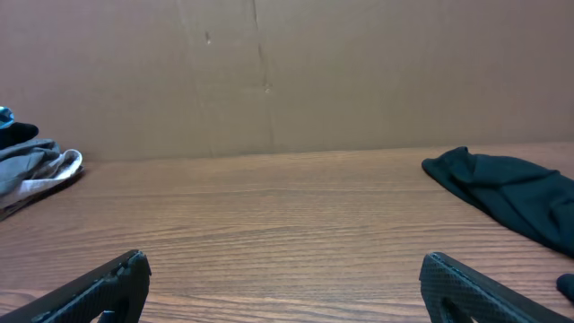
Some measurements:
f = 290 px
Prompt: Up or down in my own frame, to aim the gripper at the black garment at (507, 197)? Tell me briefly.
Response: Go down.

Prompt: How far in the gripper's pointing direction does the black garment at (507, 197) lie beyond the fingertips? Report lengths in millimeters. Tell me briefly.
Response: 250 millimeters or so.

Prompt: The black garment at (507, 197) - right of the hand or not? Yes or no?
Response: yes

